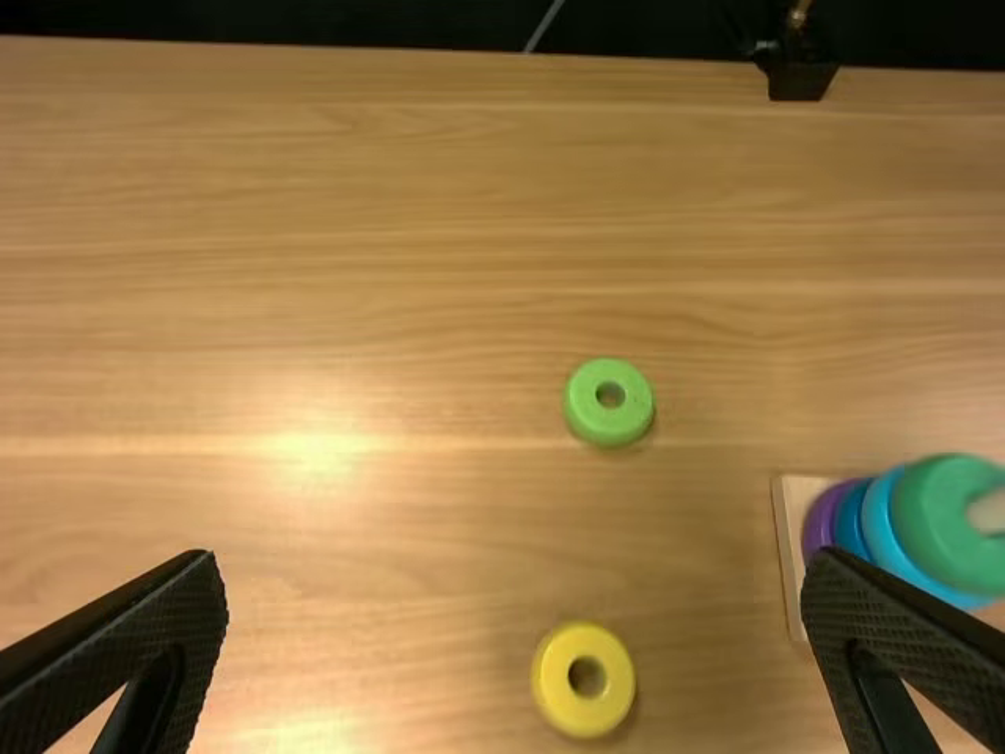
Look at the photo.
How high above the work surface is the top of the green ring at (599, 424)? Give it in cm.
Approx. 1.9 cm.
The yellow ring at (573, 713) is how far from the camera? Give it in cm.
Approx. 27.2 cm.
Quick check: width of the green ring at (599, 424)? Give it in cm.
Approx. 5.0 cm.
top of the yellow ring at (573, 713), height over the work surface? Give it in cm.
Approx. 2.1 cm.
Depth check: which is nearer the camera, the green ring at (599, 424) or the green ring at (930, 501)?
The green ring at (930, 501).
